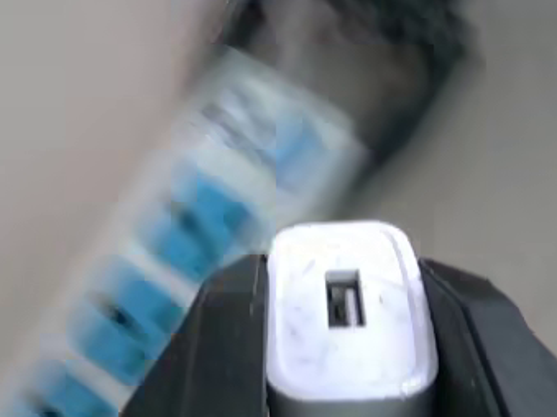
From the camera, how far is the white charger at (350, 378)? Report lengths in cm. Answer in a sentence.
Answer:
Relative to the camera, the white charger at (350, 378) sits at a depth of 7.9 centimeters.
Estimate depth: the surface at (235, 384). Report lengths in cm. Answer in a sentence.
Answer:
The surface at (235, 384) appears at a camera distance of 6.8 centimeters.
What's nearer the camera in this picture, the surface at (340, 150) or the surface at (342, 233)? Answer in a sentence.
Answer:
Weighing the surface at (340, 150) against the surface at (342, 233) for camera distance, the nearer is the surface at (342, 233).
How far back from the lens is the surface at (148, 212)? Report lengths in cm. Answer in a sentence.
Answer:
The surface at (148, 212) sits 23.3 centimeters from the camera.
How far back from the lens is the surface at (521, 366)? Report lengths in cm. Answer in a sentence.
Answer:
The distance from the camera to the surface at (521, 366) is 7.0 centimeters.
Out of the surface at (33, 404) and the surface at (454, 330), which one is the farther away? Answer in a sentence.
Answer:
Depth comparison of the surface at (33, 404) and the surface at (454, 330): the farther is the surface at (33, 404).
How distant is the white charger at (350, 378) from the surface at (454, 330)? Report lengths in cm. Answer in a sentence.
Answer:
As the crow flies, the surface at (454, 330) to the white charger at (350, 378) is 1.4 centimeters.
